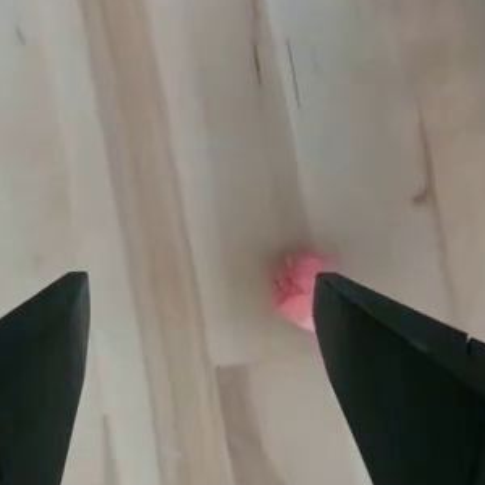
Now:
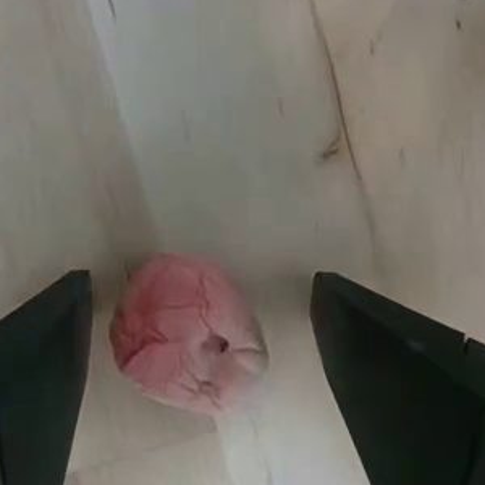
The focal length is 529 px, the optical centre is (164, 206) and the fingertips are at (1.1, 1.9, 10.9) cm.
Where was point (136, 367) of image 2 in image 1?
[286, 308]
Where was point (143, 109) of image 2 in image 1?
[311, 162]
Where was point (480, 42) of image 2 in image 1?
out of view
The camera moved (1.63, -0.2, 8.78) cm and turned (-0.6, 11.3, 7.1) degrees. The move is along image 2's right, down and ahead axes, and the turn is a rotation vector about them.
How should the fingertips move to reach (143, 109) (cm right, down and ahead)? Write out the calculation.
Match in image 1: (311, 162)
Lens distortion: small
Without the rotation = (311, 162) rotated by (0.6, -11.3, -7.1) degrees = (197, 147)
Disparity in x = 197 - 143 = 54 px
Pixels from centre = 197 - 164 = 33 px
Depth = (focal length * move right - pixels from centre * move ahead) / disparity = (529 * 1.63 - 33 * 8.78) / 54 = (862.27 - 289.74) / 54 = 572.53 / 54 = 10.6 cm
Right of the camera = (x - centre x) * depth / focal length = (143 - 164) * 10.6 / 529 = -0.4 cm
Down from the camera = (y - centre y) * depth / focal length = (109 - 206) * 10.6 / 529 = -1.9 cm
Offset = (right, down, depth) - fingertips = (-0.4, -1.9, 10.6) - (1.1, 1.9, 10.9) = (-1.5, -3.8, -0.3) cm
Would the fingertips close on that exact spot? no
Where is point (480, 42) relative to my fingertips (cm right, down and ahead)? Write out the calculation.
Match in image 1: out of view, so can't triangulate
Estimated depth: about 11.0 cm
Right of the camera: about 6.7 cm
Down from the camera: about -3.5 cm
Offset = (right, down, depth) - fingertips = (6.7, -3.5, 11.0) - (1.1, 1.9, 10.9) = (5.6, -5.4, 0.1) cm
Would the fingertips close on that exact spot? no
